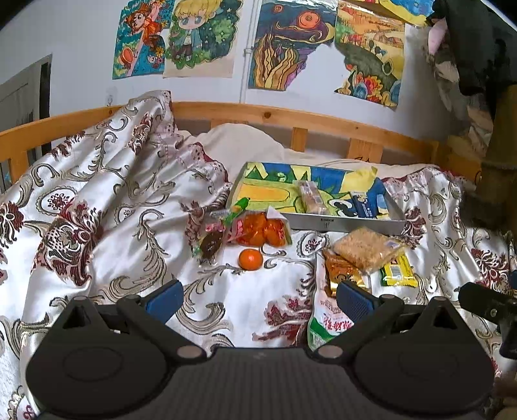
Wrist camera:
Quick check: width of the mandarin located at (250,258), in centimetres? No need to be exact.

3

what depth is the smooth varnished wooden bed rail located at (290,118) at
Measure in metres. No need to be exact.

0.68

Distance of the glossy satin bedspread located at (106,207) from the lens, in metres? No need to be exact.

0.32

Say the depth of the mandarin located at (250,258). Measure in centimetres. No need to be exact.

33

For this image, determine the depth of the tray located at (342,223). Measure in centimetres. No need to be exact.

42

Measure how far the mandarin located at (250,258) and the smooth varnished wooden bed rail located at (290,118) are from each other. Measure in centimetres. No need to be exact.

53

